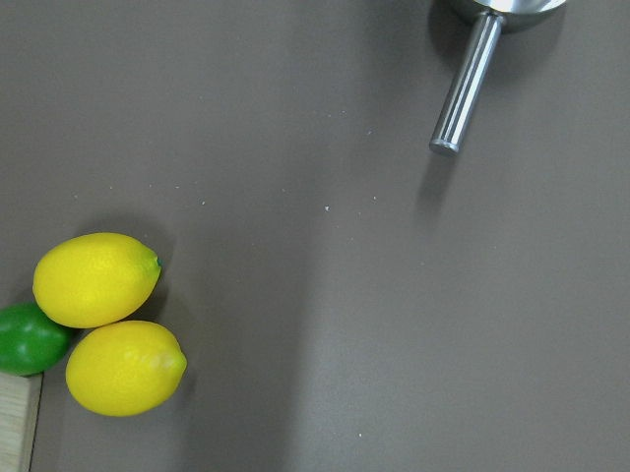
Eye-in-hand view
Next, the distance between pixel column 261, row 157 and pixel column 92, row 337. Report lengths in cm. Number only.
18.0
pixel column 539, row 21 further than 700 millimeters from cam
No
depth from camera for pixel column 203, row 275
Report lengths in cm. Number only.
36.1
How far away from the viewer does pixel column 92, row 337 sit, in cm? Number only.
32.2
